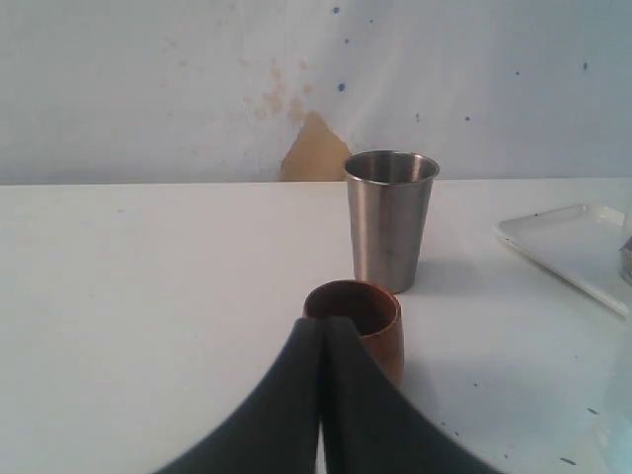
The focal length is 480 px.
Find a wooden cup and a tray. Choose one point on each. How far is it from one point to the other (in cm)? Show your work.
Wooden cup: at (362, 301), depth: about 35.9 cm
Tray: at (574, 241), depth: about 57.5 cm
Gap in the image plane: about 27.0 cm
Depth gap = 57.5 - 35.9 = 21.6 cm
Total distance = sqrt(gap in the image plane^2 + depth gap^2) = sqrt(27.0^2 + 21.6^2) = 34.6 cm
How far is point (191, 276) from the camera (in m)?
0.511
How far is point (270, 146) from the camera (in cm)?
73.8
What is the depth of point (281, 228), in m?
0.604
